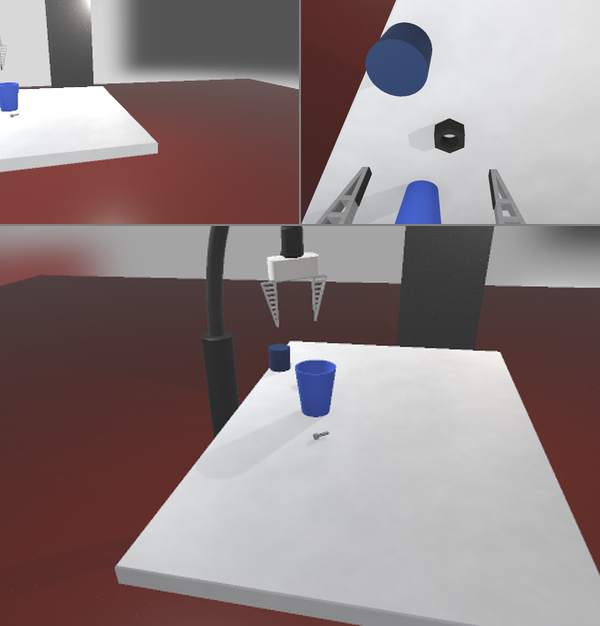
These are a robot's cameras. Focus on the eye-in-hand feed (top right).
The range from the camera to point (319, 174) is 1.35 m.
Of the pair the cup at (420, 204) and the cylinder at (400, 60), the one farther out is the cup.
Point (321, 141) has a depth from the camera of 1.17 m.
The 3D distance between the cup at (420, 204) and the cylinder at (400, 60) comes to 0.23 m.
